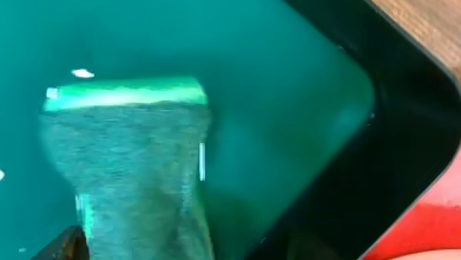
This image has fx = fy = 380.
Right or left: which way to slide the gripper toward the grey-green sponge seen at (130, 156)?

Left for the grey-green sponge seen at (130, 156).

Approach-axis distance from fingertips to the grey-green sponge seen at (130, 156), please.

The grey-green sponge seen at (130, 156): 40 millimetres.

